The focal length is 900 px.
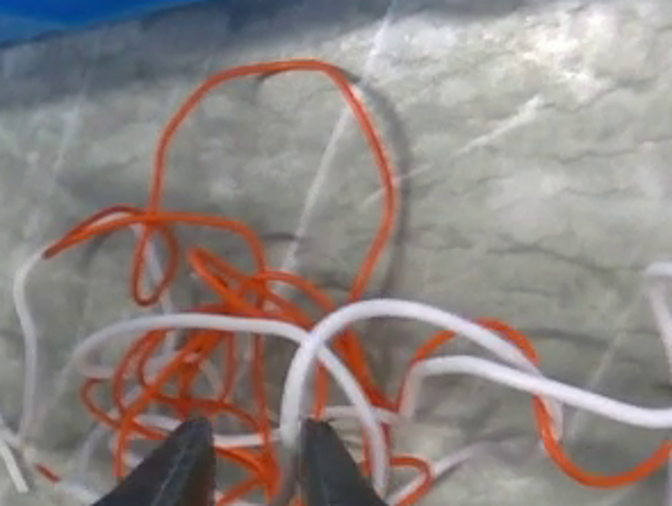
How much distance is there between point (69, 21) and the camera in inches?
8.20

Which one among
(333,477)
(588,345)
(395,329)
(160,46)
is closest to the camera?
(333,477)

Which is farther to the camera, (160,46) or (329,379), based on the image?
(160,46)

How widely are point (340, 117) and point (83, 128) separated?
0.08m

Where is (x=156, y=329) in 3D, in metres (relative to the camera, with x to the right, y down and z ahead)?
(-0.047, 0.020, 0.232)

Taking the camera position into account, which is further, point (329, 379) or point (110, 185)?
point (110, 185)

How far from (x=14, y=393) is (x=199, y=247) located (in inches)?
3.35

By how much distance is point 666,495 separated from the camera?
0.18 m

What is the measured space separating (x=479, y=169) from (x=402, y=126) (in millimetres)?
20

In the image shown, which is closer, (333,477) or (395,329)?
(333,477)

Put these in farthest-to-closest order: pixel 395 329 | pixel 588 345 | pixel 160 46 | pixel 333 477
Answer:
pixel 160 46, pixel 395 329, pixel 588 345, pixel 333 477

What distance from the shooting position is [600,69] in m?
0.18

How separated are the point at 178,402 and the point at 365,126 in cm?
8.7

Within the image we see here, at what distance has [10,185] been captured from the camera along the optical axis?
0.26m

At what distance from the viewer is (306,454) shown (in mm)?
123

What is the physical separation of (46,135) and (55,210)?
21 millimetres

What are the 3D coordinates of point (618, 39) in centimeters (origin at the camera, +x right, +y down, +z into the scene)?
(5.4, -4.1, 17.8)

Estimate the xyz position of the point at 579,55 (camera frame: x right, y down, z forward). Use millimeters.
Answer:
(48, -38, 182)

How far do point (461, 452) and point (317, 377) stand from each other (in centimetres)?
3.6

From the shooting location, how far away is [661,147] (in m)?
0.17

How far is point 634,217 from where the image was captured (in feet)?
0.59

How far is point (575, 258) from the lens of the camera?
184mm

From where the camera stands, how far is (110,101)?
9.43 inches
